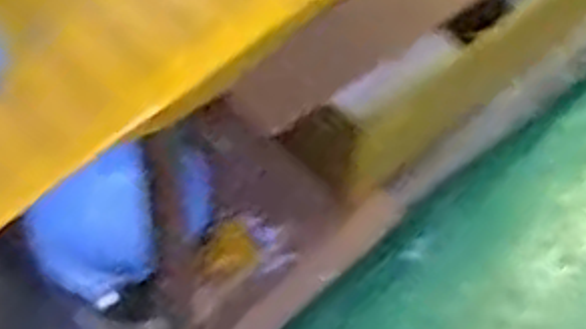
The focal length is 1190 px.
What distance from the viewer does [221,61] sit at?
0.789m

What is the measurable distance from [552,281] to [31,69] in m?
1.121

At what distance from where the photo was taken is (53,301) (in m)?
1.387

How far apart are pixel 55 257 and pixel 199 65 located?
0.652m

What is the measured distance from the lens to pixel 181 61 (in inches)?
30.75

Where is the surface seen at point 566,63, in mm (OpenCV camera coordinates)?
(361, -135, 1594)

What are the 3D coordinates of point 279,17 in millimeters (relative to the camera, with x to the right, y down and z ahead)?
(-9, -100, 804)

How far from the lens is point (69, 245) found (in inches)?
54.15

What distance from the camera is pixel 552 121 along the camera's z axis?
1715 millimetres

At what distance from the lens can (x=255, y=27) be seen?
2.609 ft

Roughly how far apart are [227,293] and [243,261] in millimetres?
43

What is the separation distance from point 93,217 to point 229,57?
62.2 centimetres

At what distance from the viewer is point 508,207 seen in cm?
171.1

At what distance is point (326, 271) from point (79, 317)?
310mm

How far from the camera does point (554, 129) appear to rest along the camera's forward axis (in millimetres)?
1722

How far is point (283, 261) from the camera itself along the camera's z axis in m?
1.471

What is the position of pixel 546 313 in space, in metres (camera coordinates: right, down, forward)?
(0.354, 0.208, 1.708)
